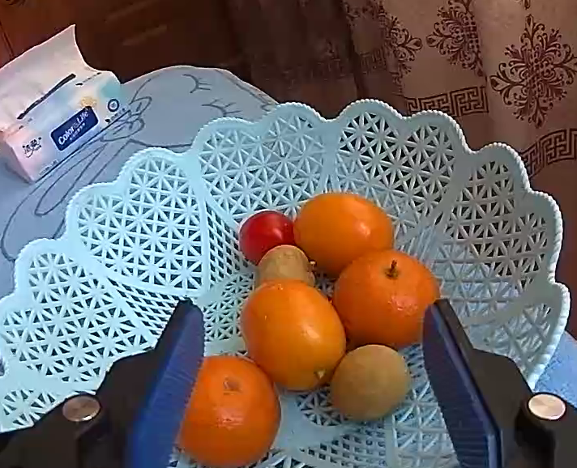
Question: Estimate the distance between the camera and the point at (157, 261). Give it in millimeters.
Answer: roughly 245 mm

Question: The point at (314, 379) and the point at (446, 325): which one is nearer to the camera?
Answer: the point at (446, 325)

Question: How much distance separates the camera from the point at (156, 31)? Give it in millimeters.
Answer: roughly 1305 mm

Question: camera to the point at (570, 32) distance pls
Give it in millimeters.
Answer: roughly 493 mm

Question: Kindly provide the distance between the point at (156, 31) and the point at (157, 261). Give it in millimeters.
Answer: roughly 1251 mm

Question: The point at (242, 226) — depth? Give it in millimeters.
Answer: roughly 239 mm

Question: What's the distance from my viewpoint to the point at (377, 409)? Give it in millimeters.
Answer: roughly 158 mm

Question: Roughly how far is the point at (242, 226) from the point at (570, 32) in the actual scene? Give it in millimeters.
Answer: roughly 499 mm

